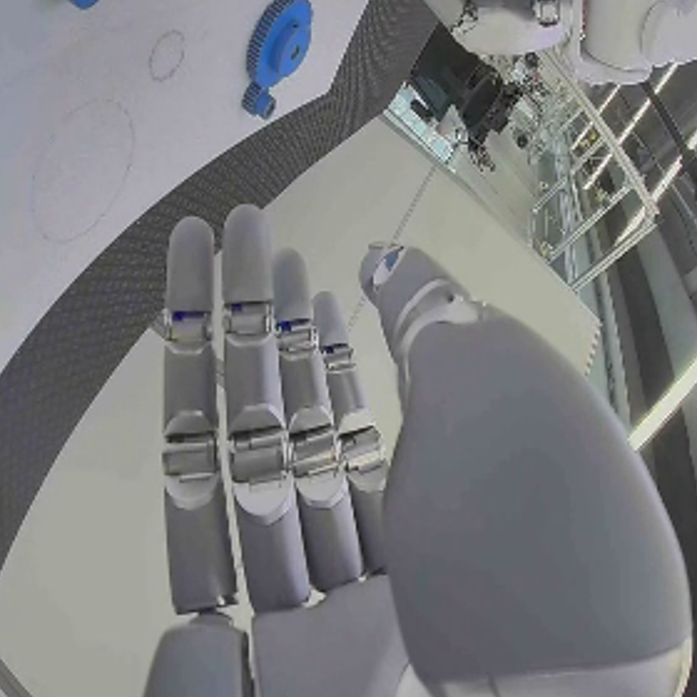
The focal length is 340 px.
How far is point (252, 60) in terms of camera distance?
206 millimetres

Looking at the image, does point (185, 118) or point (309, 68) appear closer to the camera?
point (185, 118)

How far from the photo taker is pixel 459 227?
131.1 centimetres

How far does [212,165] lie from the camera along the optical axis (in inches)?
10.61

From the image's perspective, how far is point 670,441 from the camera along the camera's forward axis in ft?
5.443

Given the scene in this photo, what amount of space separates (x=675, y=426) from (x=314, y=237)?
8.811 ft

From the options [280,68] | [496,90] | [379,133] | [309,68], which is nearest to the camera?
[280,68]

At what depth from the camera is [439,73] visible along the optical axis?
5.567 ft

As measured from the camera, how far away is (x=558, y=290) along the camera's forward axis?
1.294m

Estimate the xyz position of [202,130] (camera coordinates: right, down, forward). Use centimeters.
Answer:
(-11.0, -12.5, 22.1)

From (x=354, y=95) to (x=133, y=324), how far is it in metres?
0.418

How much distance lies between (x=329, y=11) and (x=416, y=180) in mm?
1115

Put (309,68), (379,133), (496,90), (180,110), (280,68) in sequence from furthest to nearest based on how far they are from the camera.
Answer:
(496,90) → (379,133) → (309,68) → (280,68) → (180,110)

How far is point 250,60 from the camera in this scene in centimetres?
20.6

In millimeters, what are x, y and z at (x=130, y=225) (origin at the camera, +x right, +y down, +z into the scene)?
(-152, -67, 207)

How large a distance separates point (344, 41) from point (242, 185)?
167mm

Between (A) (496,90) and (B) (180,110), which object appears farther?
(A) (496,90)

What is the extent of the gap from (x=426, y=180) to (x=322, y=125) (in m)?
0.942

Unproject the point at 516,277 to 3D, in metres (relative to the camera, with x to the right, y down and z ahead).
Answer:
(0.711, -0.255, 1.311)

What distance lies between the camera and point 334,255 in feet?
4.310

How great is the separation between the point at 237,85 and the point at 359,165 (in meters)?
1.143

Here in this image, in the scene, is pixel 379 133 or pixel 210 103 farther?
pixel 379 133

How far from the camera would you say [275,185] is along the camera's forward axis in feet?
1.451
